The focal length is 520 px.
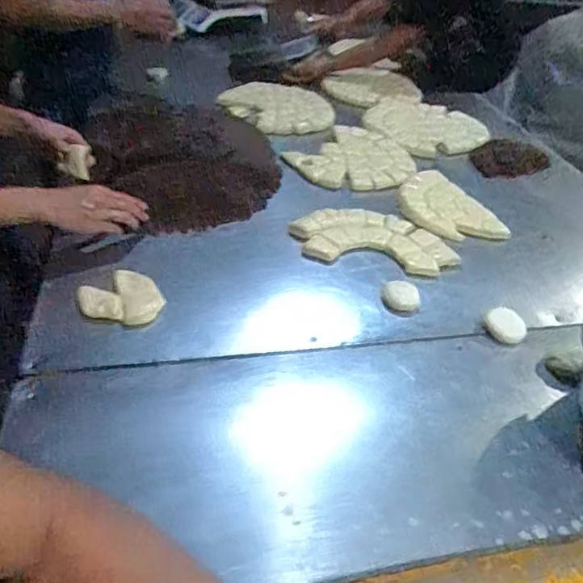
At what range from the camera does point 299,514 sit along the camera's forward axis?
1.858 ft

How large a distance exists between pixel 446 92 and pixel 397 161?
3.369 ft

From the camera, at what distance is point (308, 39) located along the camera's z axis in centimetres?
159.9

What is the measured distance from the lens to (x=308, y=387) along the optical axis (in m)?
0.70

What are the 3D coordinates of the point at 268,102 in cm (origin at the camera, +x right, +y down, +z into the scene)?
(-6.1, -50.2, 139.0)

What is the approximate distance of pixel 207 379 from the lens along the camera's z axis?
708mm

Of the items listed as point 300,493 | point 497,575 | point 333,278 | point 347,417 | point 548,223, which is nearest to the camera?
point 497,575

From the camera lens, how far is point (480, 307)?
85.6cm

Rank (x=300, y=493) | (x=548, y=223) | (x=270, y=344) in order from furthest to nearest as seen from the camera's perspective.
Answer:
(x=548, y=223), (x=270, y=344), (x=300, y=493)

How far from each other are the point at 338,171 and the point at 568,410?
0.72 m

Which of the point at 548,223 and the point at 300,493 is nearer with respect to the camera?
the point at 300,493

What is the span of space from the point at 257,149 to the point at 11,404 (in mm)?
788

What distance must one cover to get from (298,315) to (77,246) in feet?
1.31

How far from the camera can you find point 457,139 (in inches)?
54.57

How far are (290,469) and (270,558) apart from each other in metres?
0.10

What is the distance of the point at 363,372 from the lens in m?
0.74

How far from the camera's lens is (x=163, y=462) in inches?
23.79

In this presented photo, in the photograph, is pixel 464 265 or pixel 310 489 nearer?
pixel 310 489

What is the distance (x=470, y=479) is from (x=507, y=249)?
21.23 inches

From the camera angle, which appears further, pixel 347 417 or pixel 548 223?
pixel 548 223

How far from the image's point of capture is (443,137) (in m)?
1.38

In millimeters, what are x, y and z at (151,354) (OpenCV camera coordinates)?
(-197, 88, 734)

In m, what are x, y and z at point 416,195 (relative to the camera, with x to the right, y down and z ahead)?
(0.266, -0.206, 1.112)
